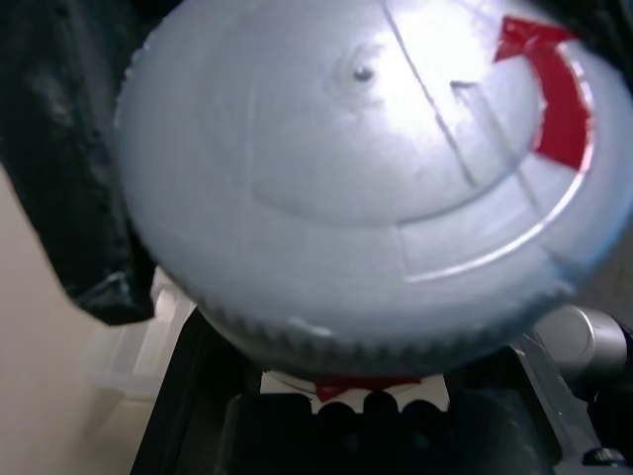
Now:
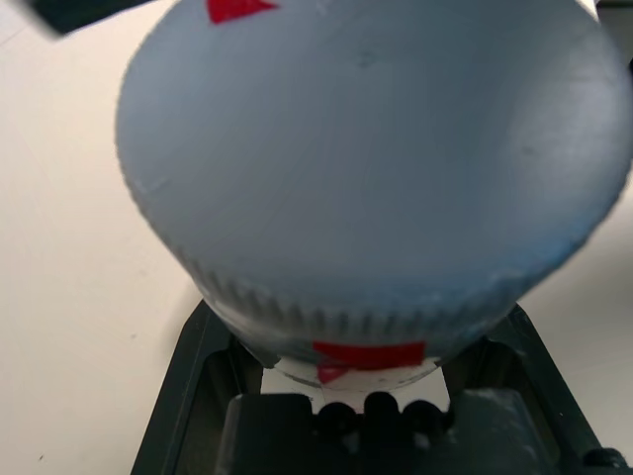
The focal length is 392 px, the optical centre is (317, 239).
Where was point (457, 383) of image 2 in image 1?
on the gripper
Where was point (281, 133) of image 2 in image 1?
out of view
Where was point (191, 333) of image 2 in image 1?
on the gripper
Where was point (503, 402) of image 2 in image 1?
on the gripper
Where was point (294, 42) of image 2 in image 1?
out of view
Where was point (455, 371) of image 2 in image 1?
on the gripper
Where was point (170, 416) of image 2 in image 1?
on the gripper
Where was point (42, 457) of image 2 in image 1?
out of view
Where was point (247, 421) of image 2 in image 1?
on the gripper
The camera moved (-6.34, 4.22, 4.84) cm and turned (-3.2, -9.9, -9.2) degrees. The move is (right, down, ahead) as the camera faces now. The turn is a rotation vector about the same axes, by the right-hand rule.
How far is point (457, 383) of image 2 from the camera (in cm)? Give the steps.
In image 1: it moves with the camera, so can't triangulate
Estimated depth ≈ 9.0 cm
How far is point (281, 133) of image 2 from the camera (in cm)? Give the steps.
In image 1: out of view, so can't triangulate
Estimated depth ≈ 5.2 cm
